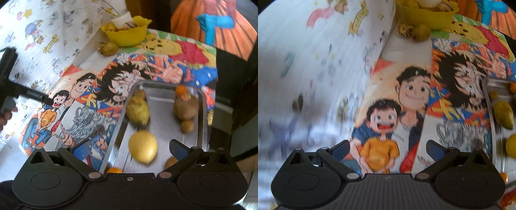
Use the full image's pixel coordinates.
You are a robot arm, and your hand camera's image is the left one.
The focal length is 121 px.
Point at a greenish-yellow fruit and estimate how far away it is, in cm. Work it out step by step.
Position in the image: (138, 110)
Edges: (133, 123), (142, 98)
Size in the image = √((142 − 133)² + (123 − 98)²) = 27 px
True size ≈ 5.5 cm
Depth = focal length × true size / size in the image = 121 × 5.5 / 27 = 24.6 cm
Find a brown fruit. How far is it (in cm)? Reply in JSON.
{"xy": [185, 107], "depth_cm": 23.1}
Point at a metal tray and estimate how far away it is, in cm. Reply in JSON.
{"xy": [202, 103], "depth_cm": 25.9}
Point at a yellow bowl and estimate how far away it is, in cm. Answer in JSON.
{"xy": [127, 34], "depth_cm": 38.3}
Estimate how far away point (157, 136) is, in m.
0.253
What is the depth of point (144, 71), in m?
0.365
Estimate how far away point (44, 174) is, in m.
0.044
